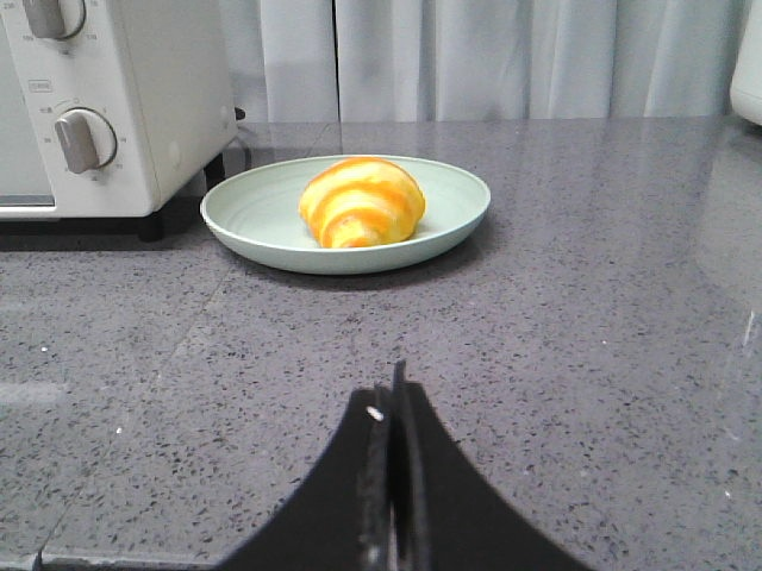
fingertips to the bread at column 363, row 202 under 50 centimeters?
yes
